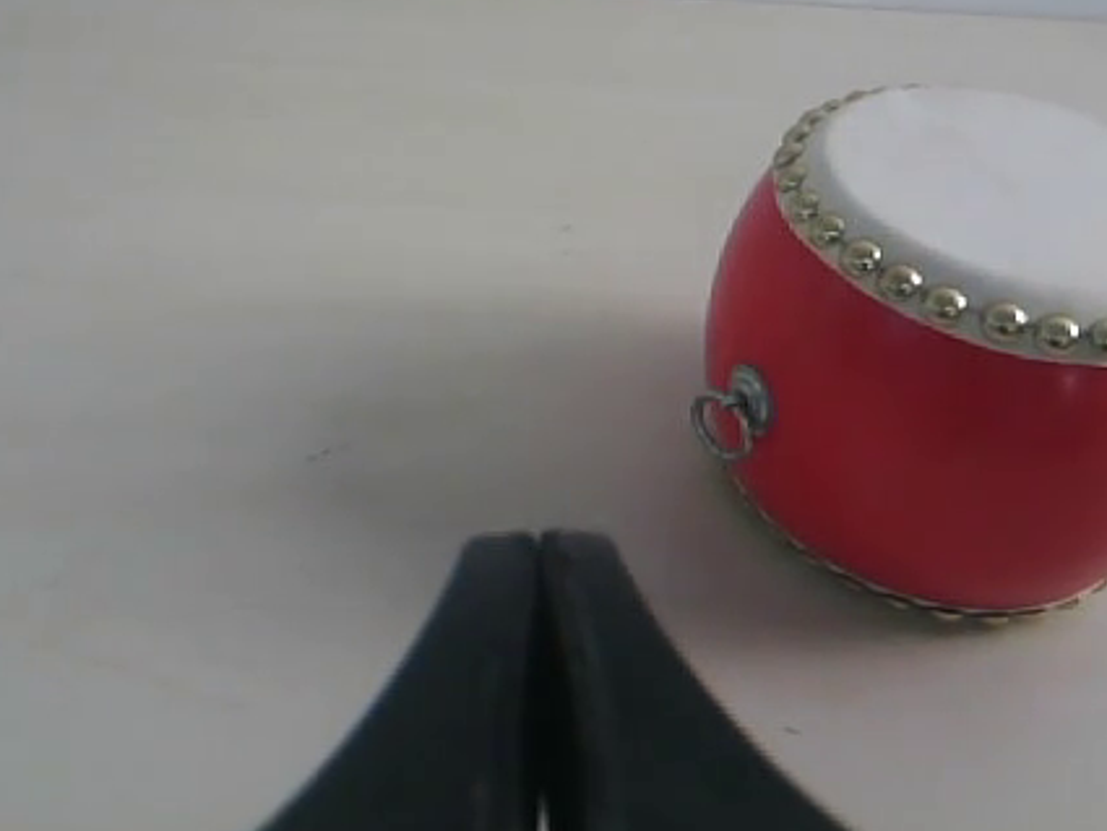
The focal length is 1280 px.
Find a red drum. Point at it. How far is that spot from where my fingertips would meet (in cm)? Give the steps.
Where the fingertips would meet: at (541, 625), depth: about 12.0 cm
Red drum: at (983, 311), depth: about 28.8 cm
Forward = object depth - fingertip depth = 28.8 - 12.0 = 16.8 cm
Right of the fingertips: about 10.1 cm
Down from the fingertips: about -2.6 cm
Distance = sqrt(forward^2 + right^2 + down^2) = sqrt(16.8^2 + 10.1^2 + (-2.6)^2) = 19.8 cm
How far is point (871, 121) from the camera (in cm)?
34.5
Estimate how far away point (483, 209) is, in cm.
49.1
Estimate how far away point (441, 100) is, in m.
0.561
